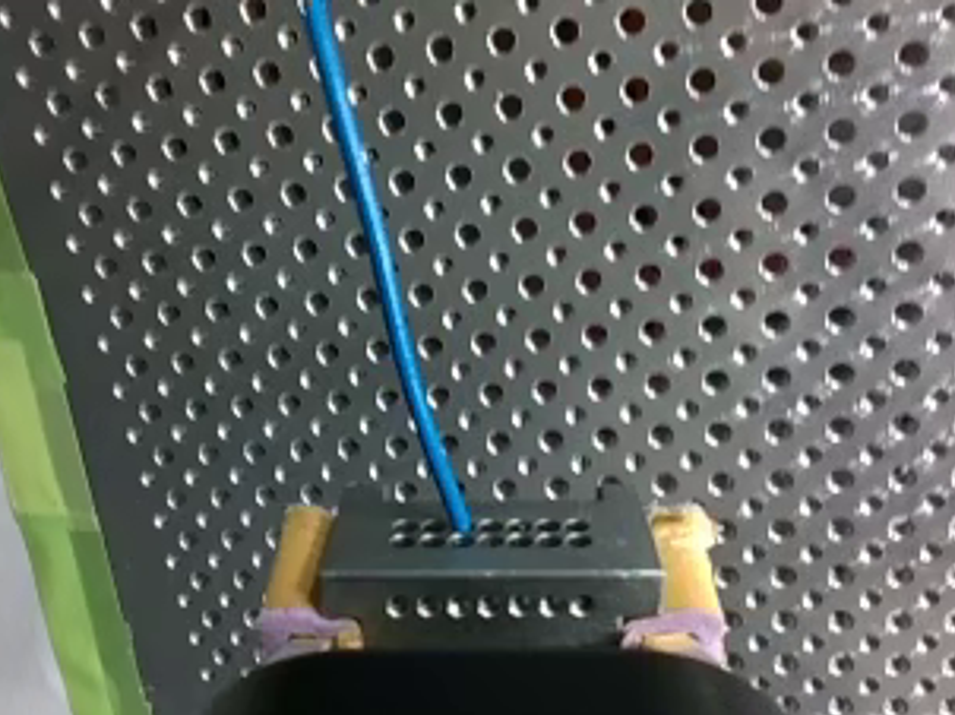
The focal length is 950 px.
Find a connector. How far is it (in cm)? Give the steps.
Pixel: (488, 577)
Endpoints: (320, 572), (655, 564)
Span in pixels = sqrt((655 - 320)**2 + (572 - 564)**2) = 335 px
Physical span ~ 4.0 cm
Distance = focal length * physical span / span in pixels = 950 * 4.0 / 335 = 11.3 cm
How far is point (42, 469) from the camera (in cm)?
40.4
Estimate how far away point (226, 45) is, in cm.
31.7
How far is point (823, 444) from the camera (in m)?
0.332
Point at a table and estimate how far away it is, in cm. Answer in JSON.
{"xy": [833, 317], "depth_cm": 31.7}
